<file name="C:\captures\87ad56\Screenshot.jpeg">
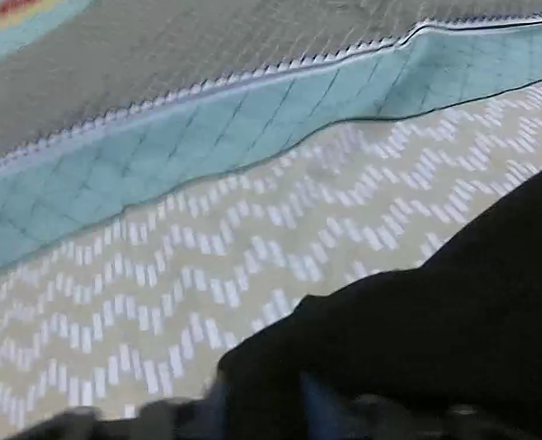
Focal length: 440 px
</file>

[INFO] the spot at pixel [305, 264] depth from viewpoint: 19.8 centimetres
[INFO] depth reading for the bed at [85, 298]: 22.2 centimetres
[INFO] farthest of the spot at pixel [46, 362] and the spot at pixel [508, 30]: The spot at pixel [508, 30]
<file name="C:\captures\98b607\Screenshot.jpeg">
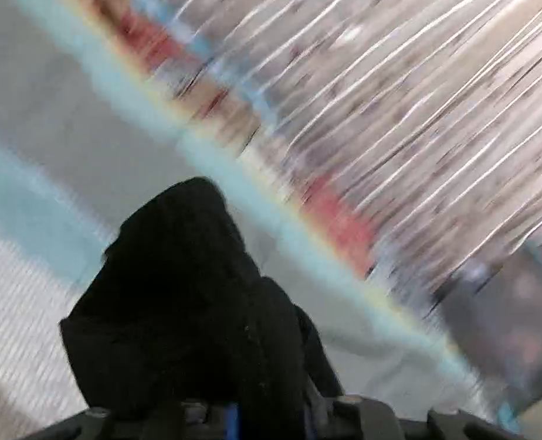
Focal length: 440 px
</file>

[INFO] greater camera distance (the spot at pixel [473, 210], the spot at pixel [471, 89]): The spot at pixel [473, 210]
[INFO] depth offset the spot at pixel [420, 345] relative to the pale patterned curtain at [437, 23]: -28.2 centimetres
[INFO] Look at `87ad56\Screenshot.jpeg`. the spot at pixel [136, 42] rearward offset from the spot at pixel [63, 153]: 5.1 centimetres
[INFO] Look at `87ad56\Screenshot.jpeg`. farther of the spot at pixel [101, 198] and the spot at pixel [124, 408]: The spot at pixel [101, 198]
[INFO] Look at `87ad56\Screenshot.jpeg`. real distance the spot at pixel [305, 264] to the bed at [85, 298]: 12.1 centimetres
